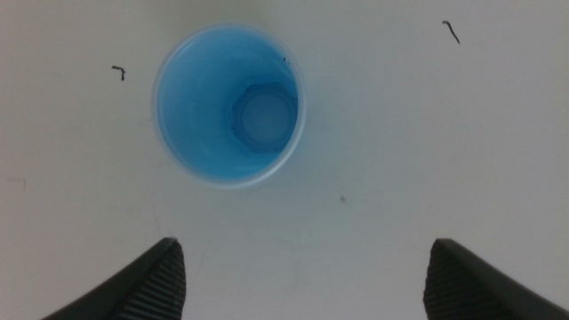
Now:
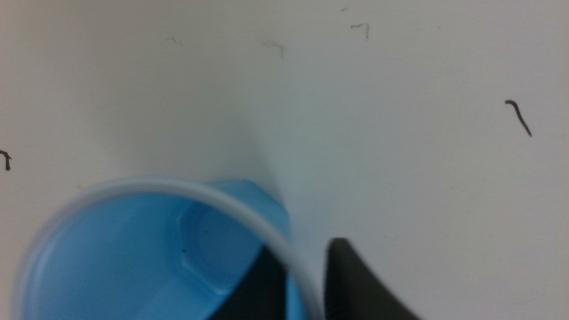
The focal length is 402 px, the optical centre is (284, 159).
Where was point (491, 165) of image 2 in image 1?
[435, 63]
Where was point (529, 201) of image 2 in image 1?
[460, 85]
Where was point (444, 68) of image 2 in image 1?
[403, 3]
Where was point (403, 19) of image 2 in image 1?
out of view
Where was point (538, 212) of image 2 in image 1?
[466, 92]
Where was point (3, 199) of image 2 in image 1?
[116, 100]
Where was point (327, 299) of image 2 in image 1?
on the gripper
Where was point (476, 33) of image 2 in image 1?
out of view
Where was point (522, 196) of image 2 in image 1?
[455, 82]
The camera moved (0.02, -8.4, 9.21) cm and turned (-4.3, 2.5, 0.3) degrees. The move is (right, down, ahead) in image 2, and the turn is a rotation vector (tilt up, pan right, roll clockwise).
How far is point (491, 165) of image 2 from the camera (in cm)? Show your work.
In image 1: (435, 63)
Lens distortion: small
With the camera's turn undone = (435, 63) rotated by (4.3, -2.5, -0.3) degrees = (418, 31)
Shift in y = 31 - 165 = -134 px
Pixels from centre = 31 - 159 = -128 px
Depth = (focal length · move down - pixels from centre · move ahead) / shift = (402 · (-8.4) - (-128) · 9.21) / (-134) = (-3376.8 - (-1178.88)) / (-134) = -2197.92 / (-134) = 16.4 cm
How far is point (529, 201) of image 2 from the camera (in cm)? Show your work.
In image 1: (460, 85)
Lens distortion: small
With the camera's turn undone = (460, 85) rotated by (4.3, -2.5, -0.3) degrees = (442, 54)
Shift in y = 54 - 201 = -147 px
Pixels from centre = 54 - 159 = -105 px
Depth = (focal length · move down - pixels from centre · move ahead) / shift = (402 · (-8.4) - (-105) · 9.21) / (-147) = (-3376.8 - (-967.05)) / (-147) = -2409.75 / (-147) = 16.4 cm
